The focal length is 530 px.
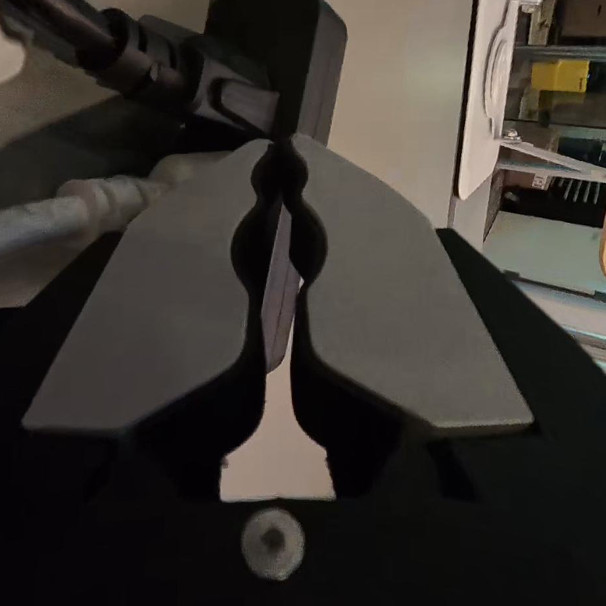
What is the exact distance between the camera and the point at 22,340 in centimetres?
7.8

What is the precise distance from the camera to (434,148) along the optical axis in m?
0.39

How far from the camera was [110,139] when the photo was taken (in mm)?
134

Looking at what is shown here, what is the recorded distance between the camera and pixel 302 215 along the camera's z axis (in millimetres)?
100

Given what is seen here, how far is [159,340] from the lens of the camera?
7.8 centimetres

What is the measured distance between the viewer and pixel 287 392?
0.28m

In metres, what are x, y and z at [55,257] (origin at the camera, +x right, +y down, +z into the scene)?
(-0.063, -0.013, 0.132)

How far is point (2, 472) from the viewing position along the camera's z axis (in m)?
0.07

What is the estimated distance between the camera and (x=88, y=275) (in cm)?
8.7

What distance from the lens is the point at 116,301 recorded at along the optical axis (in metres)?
0.08

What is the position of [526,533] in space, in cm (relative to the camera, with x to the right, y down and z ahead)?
(2.1, 2.1, 5.9)

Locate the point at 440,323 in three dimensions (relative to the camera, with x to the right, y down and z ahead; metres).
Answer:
(0.020, 0.001, 0.082)
